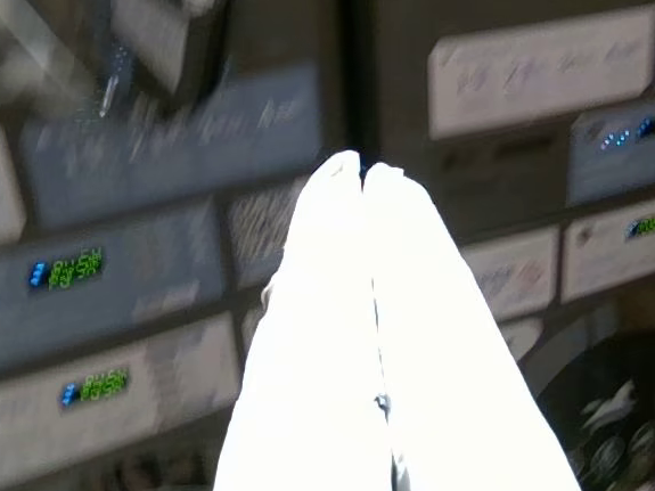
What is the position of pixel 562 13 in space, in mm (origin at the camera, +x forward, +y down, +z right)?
(801, -250, 250)

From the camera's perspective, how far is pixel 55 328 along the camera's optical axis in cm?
69.8

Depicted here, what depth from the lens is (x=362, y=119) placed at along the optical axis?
80.8 centimetres

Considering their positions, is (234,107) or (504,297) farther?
(504,297)

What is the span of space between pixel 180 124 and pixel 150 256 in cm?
13.3

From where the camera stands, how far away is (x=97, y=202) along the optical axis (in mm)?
673

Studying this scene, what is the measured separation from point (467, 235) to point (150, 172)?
37.7 centimetres

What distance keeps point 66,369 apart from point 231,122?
0.957ft

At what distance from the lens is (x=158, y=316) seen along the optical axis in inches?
29.42

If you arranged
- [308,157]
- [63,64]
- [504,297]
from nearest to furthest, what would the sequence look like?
[63,64] < [308,157] < [504,297]

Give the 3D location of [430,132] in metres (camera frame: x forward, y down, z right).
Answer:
(0.804, -0.122, 0.110)

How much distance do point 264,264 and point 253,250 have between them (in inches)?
0.79

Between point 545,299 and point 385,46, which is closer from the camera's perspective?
point 385,46

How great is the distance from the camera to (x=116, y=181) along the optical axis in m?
0.68

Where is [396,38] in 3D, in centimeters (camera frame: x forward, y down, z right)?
(75.2, -21.1, 7.0)

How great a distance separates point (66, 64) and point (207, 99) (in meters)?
0.13

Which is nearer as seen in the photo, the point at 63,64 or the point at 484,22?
the point at 63,64

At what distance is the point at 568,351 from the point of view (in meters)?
1.02

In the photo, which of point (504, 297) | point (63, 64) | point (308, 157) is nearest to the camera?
point (63, 64)

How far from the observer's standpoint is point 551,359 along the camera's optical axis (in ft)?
3.31

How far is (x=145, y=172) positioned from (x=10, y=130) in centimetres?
12.5

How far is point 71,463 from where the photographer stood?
30.08 inches

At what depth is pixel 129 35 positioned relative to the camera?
63.7cm
